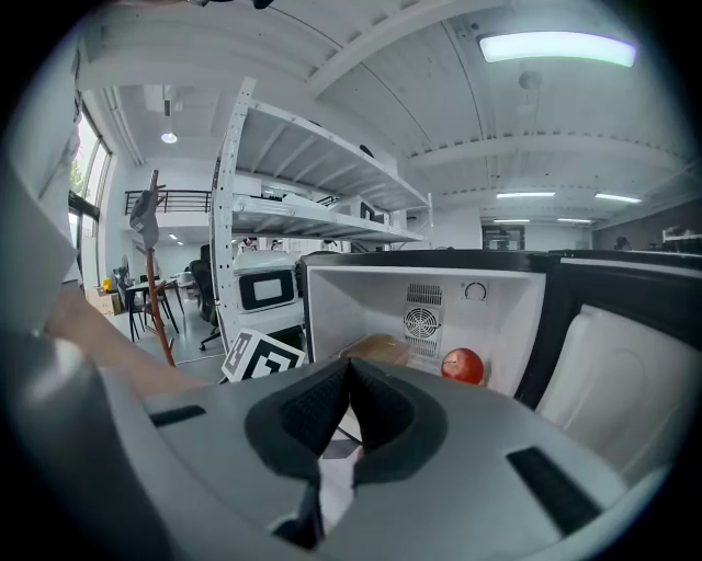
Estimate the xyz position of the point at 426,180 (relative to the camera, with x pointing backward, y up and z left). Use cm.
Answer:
(-307.4, 211.4, -162.4)

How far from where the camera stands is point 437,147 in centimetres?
195.0

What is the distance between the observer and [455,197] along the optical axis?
11.948 feet

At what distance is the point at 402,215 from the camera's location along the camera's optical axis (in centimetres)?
215.4

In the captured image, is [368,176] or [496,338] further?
[368,176]

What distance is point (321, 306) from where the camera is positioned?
0.37 meters

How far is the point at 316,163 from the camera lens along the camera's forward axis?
916 millimetres

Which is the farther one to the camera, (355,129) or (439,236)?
(439,236)

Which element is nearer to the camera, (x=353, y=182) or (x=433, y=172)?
(x=353, y=182)

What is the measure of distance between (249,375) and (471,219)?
5481mm

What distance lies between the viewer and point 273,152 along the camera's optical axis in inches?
29.45

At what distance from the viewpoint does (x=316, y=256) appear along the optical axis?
0.33 m

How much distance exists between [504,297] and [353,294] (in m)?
0.35

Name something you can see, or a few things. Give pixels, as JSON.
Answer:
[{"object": "container", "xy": [378, 347]}]

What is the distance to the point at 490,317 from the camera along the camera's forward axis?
0.29m

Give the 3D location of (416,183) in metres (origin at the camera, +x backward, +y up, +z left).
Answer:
(-2.864, 1.864, -1.288)

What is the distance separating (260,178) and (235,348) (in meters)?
1.24

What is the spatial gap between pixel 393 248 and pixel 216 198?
6.799ft
